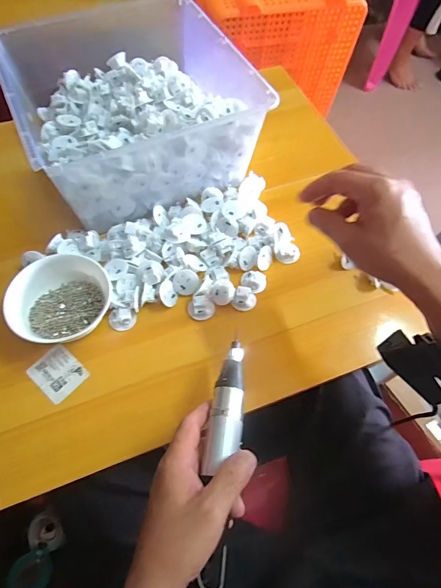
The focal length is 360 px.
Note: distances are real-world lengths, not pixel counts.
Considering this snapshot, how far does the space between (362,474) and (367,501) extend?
0.027 meters

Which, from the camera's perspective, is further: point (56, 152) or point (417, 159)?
point (417, 159)

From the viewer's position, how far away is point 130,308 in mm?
450

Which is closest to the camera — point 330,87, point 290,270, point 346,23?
point 290,270

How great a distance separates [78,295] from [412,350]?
37.9cm

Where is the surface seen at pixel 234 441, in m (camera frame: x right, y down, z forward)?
(0.013, 0.139, 0.341)

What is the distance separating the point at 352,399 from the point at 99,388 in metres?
0.317

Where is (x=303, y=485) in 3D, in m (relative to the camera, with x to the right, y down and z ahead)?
(0.097, 0.224, 0.423)

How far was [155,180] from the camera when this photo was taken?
1.561 ft

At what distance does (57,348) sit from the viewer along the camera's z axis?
1.435ft

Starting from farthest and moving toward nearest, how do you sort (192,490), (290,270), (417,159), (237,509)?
1. (417,159)
2. (290,270)
3. (237,509)
4. (192,490)

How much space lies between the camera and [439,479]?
42.3cm

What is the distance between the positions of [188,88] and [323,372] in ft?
1.435

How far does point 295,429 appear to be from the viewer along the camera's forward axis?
445 millimetres

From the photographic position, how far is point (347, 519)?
40.1 cm

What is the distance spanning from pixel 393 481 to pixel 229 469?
235 millimetres

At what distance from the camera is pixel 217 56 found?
55.4cm

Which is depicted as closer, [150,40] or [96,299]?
[96,299]

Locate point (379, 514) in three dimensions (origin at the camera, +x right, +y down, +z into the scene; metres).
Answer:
(0.175, 0.243, 0.400)

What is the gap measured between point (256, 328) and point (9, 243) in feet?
1.543

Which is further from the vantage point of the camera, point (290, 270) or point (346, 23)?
point (346, 23)

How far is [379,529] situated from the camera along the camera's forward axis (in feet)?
1.290

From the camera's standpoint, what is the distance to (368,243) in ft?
1.035
